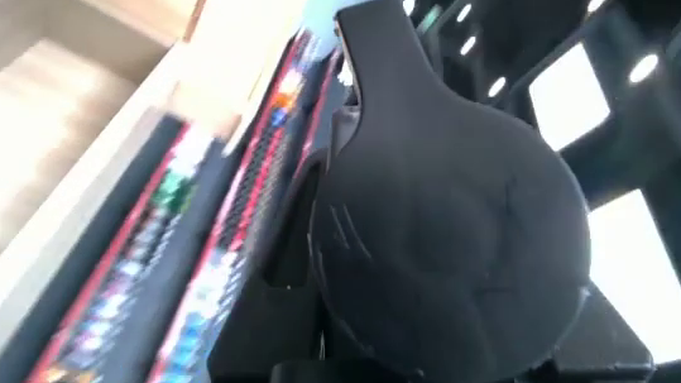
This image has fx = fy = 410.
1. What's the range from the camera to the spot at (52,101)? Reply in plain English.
Looking through the camera, the spot at (52,101) is about 76.1 cm away.
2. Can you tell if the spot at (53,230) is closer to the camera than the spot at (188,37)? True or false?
true
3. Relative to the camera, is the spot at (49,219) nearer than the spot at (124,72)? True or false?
true
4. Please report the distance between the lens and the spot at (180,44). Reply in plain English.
The distance from the camera to the spot at (180,44) is 81.9 cm.
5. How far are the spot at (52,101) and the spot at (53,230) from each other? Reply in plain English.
The real-world distance between the spot at (52,101) and the spot at (53,230) is approximately 35.0 cm.
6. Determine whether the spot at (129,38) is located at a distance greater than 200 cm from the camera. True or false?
false
